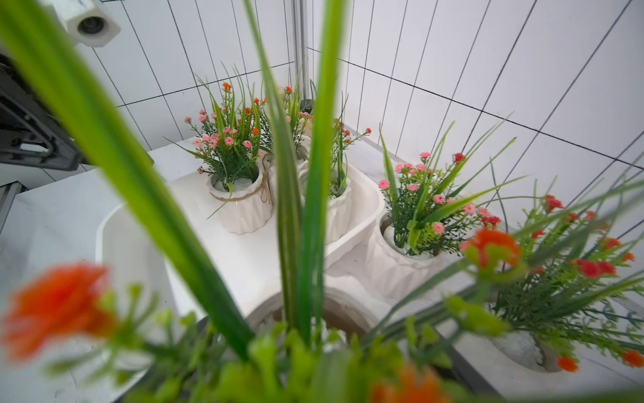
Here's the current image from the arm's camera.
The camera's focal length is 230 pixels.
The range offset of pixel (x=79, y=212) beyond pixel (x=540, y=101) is 12.5 cm.
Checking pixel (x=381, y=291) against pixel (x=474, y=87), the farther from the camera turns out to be pixel (x=474, y=87).
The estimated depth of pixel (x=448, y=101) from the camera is 39.3 cm.
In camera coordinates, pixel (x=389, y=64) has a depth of 46.2 cm.
